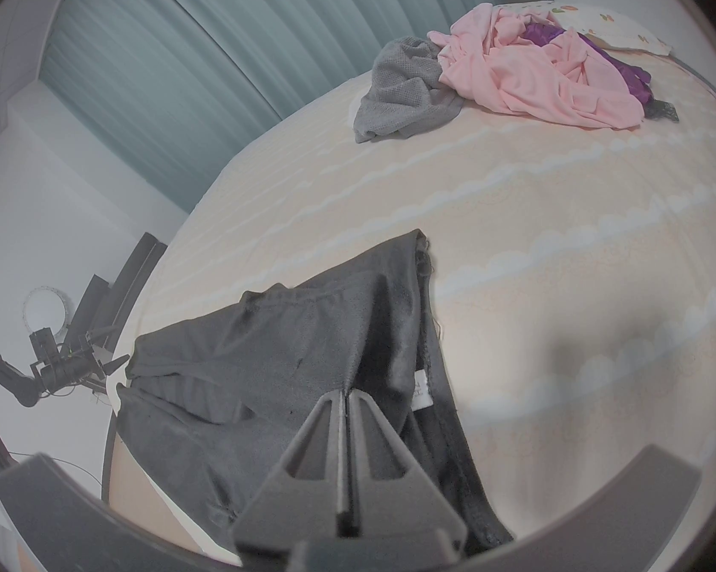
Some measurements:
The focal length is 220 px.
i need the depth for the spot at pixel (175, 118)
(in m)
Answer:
1.120 metres
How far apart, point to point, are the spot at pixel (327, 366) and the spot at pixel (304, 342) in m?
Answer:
0.029 metres
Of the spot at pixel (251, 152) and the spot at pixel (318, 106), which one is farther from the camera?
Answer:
the spot at pixel (251, 152)
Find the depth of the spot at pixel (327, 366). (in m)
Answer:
0.126 metres
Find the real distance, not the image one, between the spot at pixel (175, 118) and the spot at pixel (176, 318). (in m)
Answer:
1.955 metres
